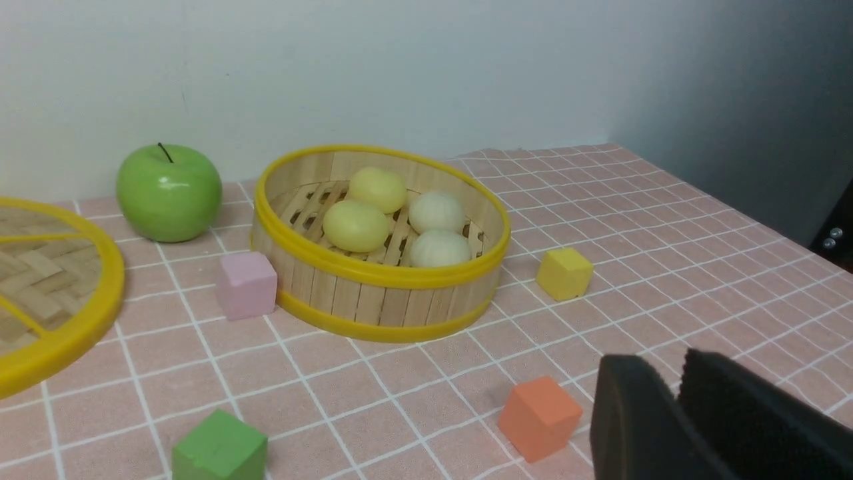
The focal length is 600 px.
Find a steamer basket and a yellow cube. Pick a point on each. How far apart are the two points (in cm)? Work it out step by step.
Steamer basket: pixel (371, 299), depth ≈ 43.4 cm
Yellow cube: pixel (564, 275), depth ≈ 55.0 cm
Gap in the image plane ≈ 16.5 cm
Depth gap = 55.0 - 43.4 = 11.6 cm
Distance = sqrt(gap in the image plane^2 + depth gap^2) = sqrt(16.5^2 + 11.6^2) = 20.2 cm
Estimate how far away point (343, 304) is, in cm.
43.8
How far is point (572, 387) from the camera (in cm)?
46.1
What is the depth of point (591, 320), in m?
0.55
